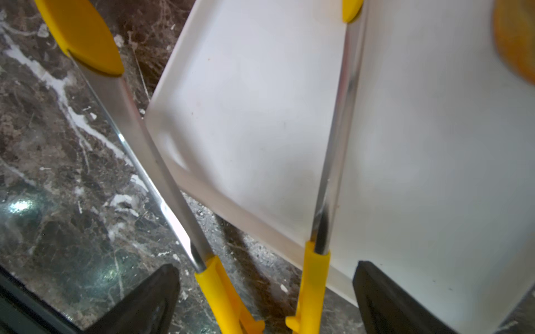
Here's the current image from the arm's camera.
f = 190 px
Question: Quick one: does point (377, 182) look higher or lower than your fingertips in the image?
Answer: Higher

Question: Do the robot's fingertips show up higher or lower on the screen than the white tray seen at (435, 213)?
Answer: Lower

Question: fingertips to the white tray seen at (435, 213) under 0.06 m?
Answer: No

